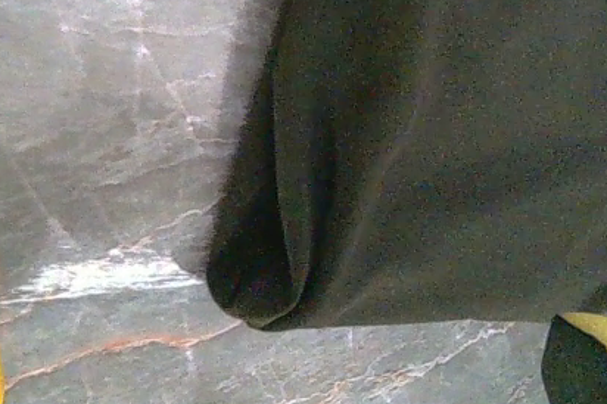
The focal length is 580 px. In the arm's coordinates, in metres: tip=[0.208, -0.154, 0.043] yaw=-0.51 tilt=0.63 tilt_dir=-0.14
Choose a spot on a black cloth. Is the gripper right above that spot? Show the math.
Black cloth: at (503, 61)
Where the gripper would land: (179, 265)
Offset right in the image ≈ 0.086 m
Offset up in the image ≈ 0.037 m
Image right, in the arm's axes = (cos(yaw), sin(yaw)) = (cos(-0.51), sin(-0.51)) = (0.873, -0.488)
Image up, in the arm's axes = (-sin(yaw), cos(yaw)) = (0.488, 0.873)
Move = offset right × image right + offset up × image up = 0.086 × (0.873, -0.488) + 0.037 × (0.488, 0.873) = (0.093, -0.010) m
Target = tip + move = (0.208, -0.154) + (0.093, -0.010) = (0.301, -0.164) m
Length of the move = √(0.093² + (-0.010)²) = 0.094 m
Lined up (within 0.02 m)? 0.094 ≥ 0.02, so no
